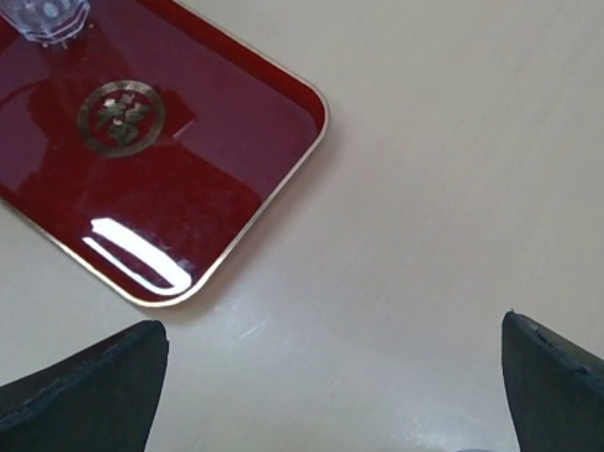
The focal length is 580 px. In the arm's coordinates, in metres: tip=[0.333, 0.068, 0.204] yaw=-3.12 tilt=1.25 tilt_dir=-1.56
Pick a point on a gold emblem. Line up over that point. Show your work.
Gold emblem: pixel (122, 116)
Where the gripper would land: (333, 413)
Gap right in the picture: about -0.134 m
Gap up in the picture: about 0.181 m
Picture right, in the arm's axes = (cos(yaw), sin(yaw)) = (cos(-3.12), sin(-3.12)) = (-1.000, -0.022)
Picture up, in the arm's axes = (-sin(yaw), cos(yaw)) = (0.022, -1.000)
Move = gap right * picture right + gap up * picture up = -0.134 * (-1.000, -0.022) + 0.181 * (0.022, -1.000) = (0.138, -0.178) m
Target = tip + move = (0.333, 0.068) + (0.138, -0.178) = (0.471, -0.110) m
Length of the move = sqrt(0.138^2 + (-0.178)^2) = 0.225 m
Lined up already (within 0.02 m)? 0.225 >= 0.02, so no
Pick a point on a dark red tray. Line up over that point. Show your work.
Dark red tray: pixel (141, 141)
Where the gripper would land: (333, 413)
Gap right in the picture: about -0.120 m
Gap up in the picture: about 0.163 m
Picture right, in the arm's axes = (cos(yaw), sin(yaw)) = (cos(-3.12), sin(-3.12)) = (-1.000, -0.022)
Picture up, in the arm's axes = (-sin(yaw), cos(yaw)) = (0.022, -1.000)
Move = gap right * picture right + gap up * picture up = -0.120 * (-1.000, -0.022) + 0.163 * (0.022, -1.000) = (0.124, -0.160) m
Target = tip + move = (0.333, 0.068) + (0.124, -0.160) = (0.457, -0.092) m
Length of the move = sqrt(0.124^2 + (-0.160)^2) = 0.202 m
Lined up already (within 0.02 m)? 0.202 >= 0.02, so no
